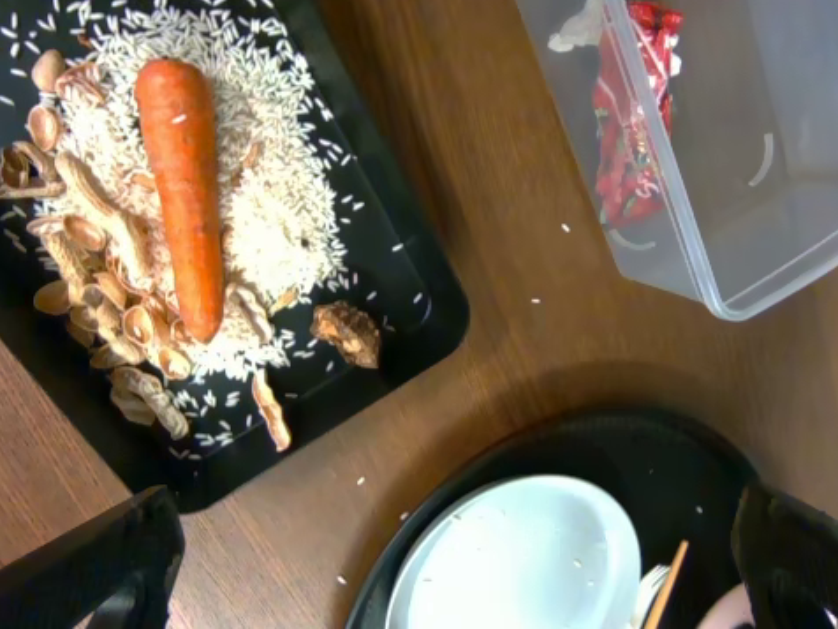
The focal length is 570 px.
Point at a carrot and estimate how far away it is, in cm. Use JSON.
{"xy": [185, 180], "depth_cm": 26.2}
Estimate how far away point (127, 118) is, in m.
0.264
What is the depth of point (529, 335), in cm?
36.7
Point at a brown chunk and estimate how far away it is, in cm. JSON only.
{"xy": [345, 330], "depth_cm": 30.7}
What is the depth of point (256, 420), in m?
0.313
